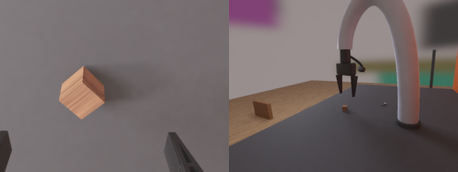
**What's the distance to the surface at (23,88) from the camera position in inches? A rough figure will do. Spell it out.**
Nine inches

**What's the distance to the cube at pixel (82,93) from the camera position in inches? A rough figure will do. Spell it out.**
Eight inches

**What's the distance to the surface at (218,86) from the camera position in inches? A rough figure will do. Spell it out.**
Ten inches

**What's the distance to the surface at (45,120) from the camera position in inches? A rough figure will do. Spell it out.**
Ten inches

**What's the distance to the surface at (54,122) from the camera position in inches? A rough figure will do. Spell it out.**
Ten inches

